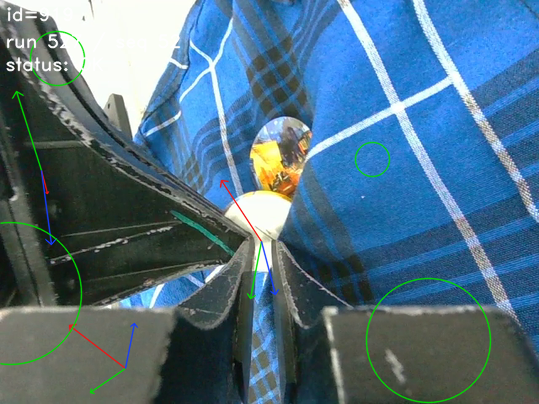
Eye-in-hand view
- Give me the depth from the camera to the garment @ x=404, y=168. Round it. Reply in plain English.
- It's roughly 12 cm from the lens.
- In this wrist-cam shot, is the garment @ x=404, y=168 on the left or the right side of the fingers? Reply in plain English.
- Right.
